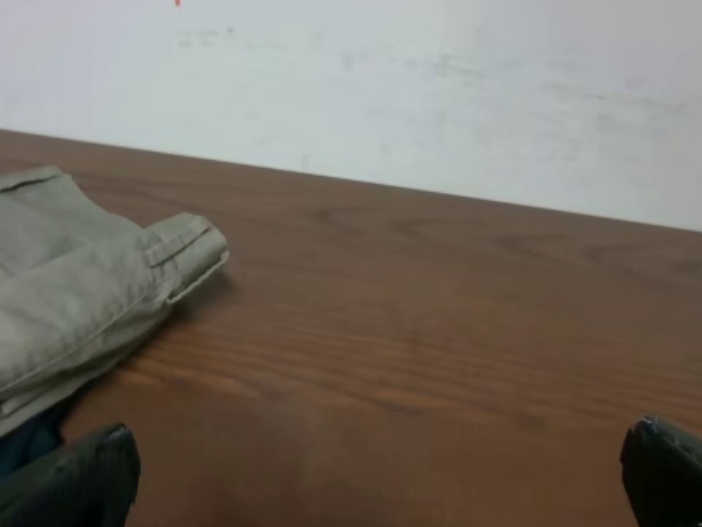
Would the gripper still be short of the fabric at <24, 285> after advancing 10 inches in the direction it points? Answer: No.
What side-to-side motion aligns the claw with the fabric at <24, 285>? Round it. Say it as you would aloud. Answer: Seven inches to the left.
